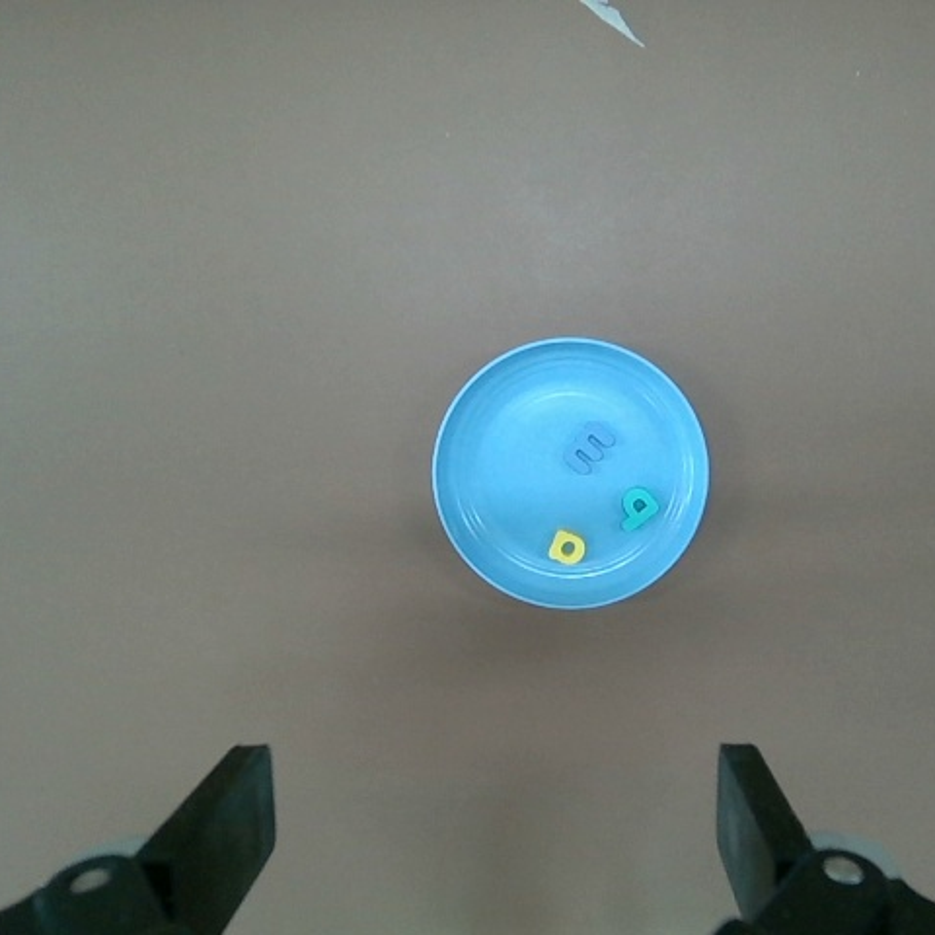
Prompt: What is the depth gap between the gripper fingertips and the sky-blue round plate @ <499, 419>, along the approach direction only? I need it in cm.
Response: Roughly 39.5 cm.

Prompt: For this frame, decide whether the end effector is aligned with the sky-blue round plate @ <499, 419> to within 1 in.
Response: no

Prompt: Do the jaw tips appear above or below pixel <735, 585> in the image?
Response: Below.

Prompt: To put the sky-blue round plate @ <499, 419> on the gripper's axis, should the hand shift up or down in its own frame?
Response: Up.

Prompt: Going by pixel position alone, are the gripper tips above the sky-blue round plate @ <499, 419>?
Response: No.

